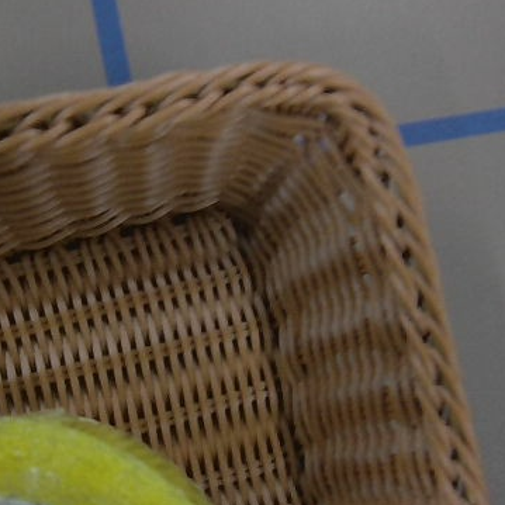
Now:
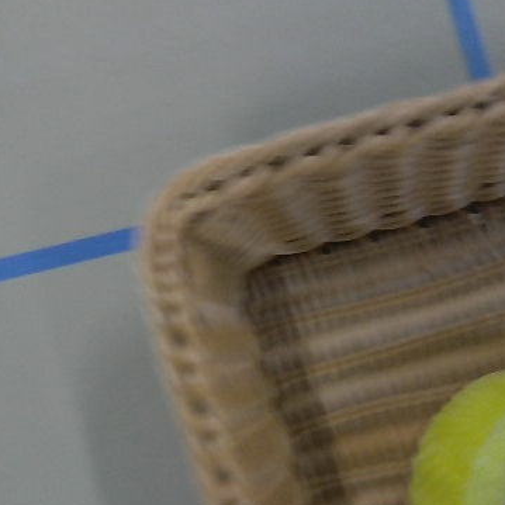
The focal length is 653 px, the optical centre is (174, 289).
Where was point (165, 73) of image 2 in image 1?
out of view
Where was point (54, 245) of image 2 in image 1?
out of view
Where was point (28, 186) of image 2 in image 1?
out of view
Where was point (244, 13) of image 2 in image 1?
out of view
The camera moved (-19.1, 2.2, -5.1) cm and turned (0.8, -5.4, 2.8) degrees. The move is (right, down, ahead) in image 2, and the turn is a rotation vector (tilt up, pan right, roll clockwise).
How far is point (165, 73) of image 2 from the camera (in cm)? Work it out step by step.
Same point in image 1: out of view, so can't triangulate
Depth ≈ 31.6 cm
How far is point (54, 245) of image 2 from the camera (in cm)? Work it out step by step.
Same point in image 1: out of view, so can't triangulate
Depth ≈ 31.2 cm
